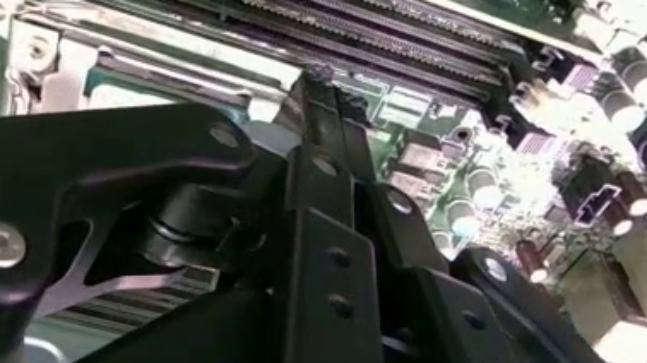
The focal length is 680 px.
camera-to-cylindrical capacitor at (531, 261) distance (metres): 0.21
